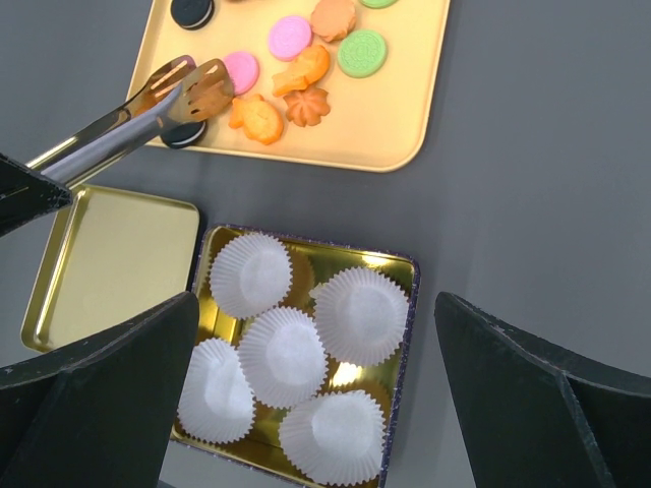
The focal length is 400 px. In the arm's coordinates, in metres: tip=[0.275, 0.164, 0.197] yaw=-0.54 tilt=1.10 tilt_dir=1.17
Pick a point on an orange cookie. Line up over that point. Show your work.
Orange cookie: at (333, 19)
Spot straight below the gripper: (375, 317)
Gap right in the image ≈ -0.031 m
Gap up in the image ≈ 0.264 m
Image right, in the arm's axes = (cos(yaw), sin(yaw)) = (cos(-0.54), sin(-0.54)) = (0.858, -0.514)
Image up, in the arm's axes = (-sin(yaw), cos(yaw)) = (0.514, 0.858)
Move = gap right * image right + gap up * image up = -0.031 * (0.858, -0.514) + 0.264 * (0.514, 0.858) = (0.109, 0.242) m
Target = tip + move = (0.275, 0.164) + (0.109, 0.242) = (0.384, 0.406) m
Length of the move = sqrt(0.109^2 + 0.242^2) = 0.265 m
Already lined up (within 0.02 m)? 0.265 >= 0.02, so no
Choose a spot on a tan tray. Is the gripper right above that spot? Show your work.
Tan tray: at (373, 129)
Spot straight below the gripper: (375, 317)
Gap right in the image ≈ 0.001 m
Gap up in the image ≈ 0.160 m
Image right, in the arm's axes = (cos(yaw), sin(yaw)) = (cos(-0.54), sin(-0.54)) = (0.858, -0.514)
Image up, in the arm's axes = (-sin(yaw), cos(yaw)) = (0.514, 0.858)
Move = gap right * image right + gap up * image up = 0.001 * (0.858, -0.514) + 0.160 * (0.514, 0.858) = (0.083, 0.137) m
Target = tip + move = (0.275, 0.164) + (0.083, 0.137) = (0.358, 0.301) m
Length of the move = sqrt(0.083^2 + 0.137^2) = 0.160 m
Lined up (within 0.02 m)? 0.160 >= 0.02, so no
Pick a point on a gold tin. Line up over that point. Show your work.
Gold tin: at (258, 451)
Spot straight below the gripper: (375, 317)
Gap right in the image ≈ -0.091 m
Gap up in the image ≈ -0.101 m
Image right, in the arm's axes = (cos(yaw), sin(yaw)) = (cos(-0.54), sin(-0.54)) = (0.858, -0.514)
Image up, in the arm's axes = (-sin(yaw), cos(yaw)) = (0.514, 0.858)
Move = gap right * image right + gap up * image up = -0.091 * (0.858, -0.514) + (-0.101) * (0.514, 0.858) = (-0.130, -0.040) m
Target = tip + move = (0.275, 0.164) + (-0.130, -0.040) = (0.145, 0.124) m
Length of the move = sqrt((-0.130)^2 + (-0.040)^2) = 0.136 m
Already lined up (within 0.02 m)? 0.136 >= 0.02, so no
